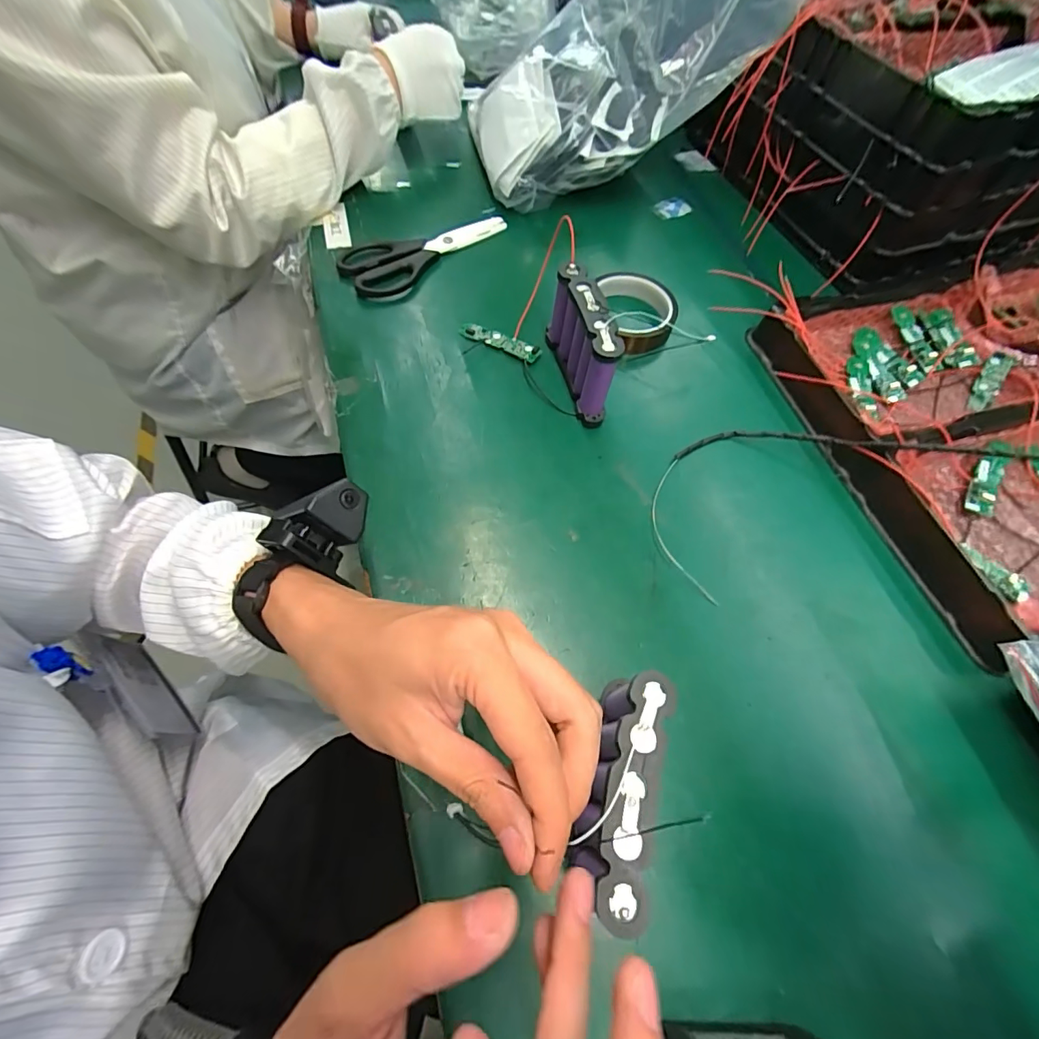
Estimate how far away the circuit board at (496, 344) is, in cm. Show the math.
Edges: (462, 328), (538, 358)
Actual size ≈ 7.8 cm
Size in the image = √((538 − 462)² + (358 − 328)²) = 82 px
Focal length ≈ 470 px
Depth = focal length × actual size ÷ size in the image = 470 × 7.8 ÷ 82 = 44.7 cm
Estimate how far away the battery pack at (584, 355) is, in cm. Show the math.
Edges: (569, 262), (596, 426)
Actual size ≈ 14.2 cm
Size in the image = √((596 − 569)² + (426 − 262)²) = 166 px
Depth = focal length × actual size ÷ size in the image = 470 × 14.2 ÷ 166 = 40.2 cm
